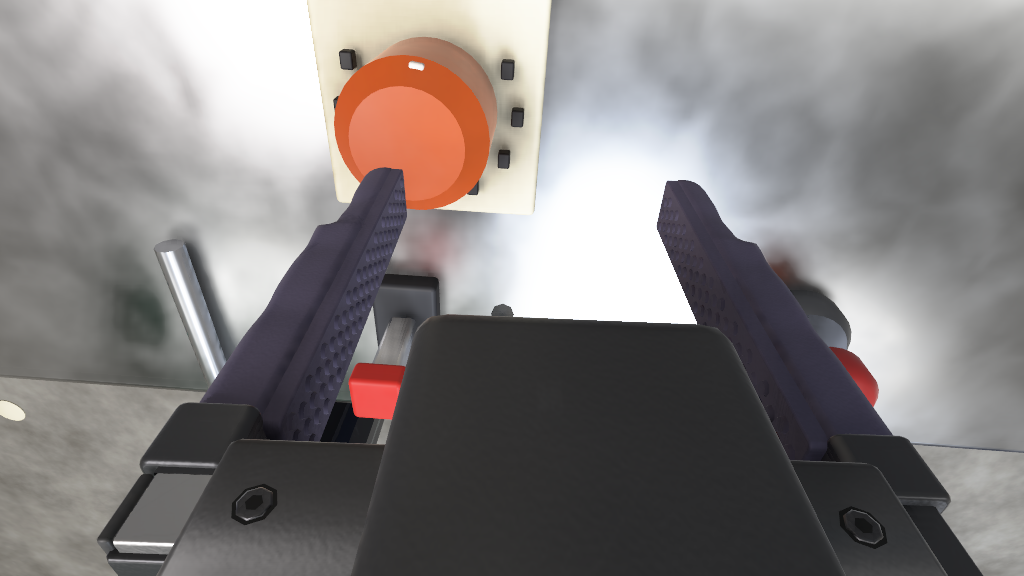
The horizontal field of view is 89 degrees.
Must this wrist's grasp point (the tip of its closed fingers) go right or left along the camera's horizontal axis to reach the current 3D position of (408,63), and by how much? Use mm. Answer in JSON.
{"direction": "left", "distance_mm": 47}

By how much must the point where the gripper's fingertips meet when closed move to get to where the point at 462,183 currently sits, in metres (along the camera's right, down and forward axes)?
(-0.028, -0.016, 0.058)

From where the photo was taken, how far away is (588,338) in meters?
0.049

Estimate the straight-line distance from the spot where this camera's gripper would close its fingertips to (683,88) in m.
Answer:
0.134

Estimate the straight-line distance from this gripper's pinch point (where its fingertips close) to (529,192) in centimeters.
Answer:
11.5

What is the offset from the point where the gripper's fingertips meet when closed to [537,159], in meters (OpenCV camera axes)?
(0.006, -0.038, 0.103)

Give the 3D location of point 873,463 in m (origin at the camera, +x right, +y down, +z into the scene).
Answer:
(0.052, 0.025, 0.075)

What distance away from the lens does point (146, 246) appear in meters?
0.321

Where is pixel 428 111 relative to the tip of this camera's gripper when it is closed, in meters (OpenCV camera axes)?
(-0.039, -0.041, 0.038)

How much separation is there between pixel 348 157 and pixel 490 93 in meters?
0.070

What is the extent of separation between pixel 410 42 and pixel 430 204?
0.070 metres

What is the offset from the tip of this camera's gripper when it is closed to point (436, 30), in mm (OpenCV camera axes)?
(-41, -88, 70)

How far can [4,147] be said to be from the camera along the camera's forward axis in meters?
0.289

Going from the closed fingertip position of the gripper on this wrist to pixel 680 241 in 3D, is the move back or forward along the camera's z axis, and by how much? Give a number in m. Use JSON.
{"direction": "back", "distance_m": 0.022}

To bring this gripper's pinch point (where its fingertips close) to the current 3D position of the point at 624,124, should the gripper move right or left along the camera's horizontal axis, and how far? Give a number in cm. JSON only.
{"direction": "right", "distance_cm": 5.0}

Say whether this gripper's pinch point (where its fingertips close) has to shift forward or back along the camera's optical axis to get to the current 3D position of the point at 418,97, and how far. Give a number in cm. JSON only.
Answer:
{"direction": "forward", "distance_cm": 3.5}

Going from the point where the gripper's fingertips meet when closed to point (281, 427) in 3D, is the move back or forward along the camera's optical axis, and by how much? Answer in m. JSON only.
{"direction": "back", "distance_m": 0.086}

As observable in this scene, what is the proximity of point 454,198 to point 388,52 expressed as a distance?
0.064 metres

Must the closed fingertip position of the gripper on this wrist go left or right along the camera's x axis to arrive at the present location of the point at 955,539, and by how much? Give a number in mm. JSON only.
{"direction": "right", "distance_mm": 51}

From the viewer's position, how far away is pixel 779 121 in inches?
10.20
